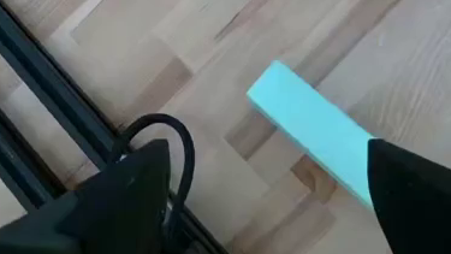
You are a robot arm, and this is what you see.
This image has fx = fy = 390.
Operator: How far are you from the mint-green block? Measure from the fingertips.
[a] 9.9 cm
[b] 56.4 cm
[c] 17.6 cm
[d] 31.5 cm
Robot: a
